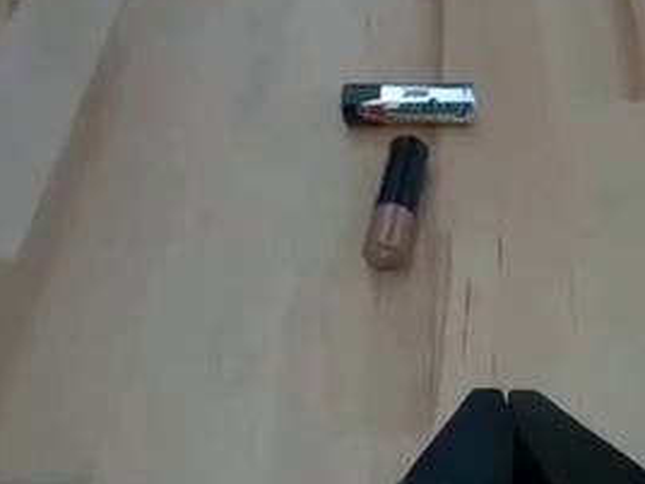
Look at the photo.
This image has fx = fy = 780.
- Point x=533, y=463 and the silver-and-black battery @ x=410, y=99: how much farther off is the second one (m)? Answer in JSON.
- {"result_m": 0.203}
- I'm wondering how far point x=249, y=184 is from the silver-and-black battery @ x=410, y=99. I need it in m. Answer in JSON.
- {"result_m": 0.064}
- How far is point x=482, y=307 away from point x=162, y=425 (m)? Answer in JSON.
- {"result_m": 0.100}
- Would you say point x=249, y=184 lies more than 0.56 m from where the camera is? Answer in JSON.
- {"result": false}
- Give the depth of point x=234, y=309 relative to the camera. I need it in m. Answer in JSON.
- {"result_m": 0.247}
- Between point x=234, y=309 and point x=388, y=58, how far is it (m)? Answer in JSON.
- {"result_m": 0.127}
